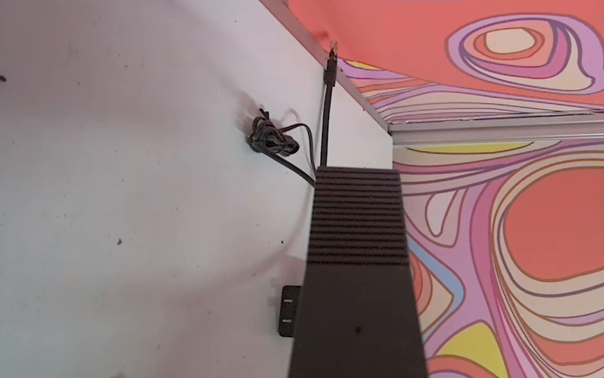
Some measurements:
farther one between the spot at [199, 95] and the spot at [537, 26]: spot at [537, 26]
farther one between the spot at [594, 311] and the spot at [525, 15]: spot at [594, 311]
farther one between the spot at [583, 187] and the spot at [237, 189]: spot at [583, 187]
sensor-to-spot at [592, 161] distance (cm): 62.5
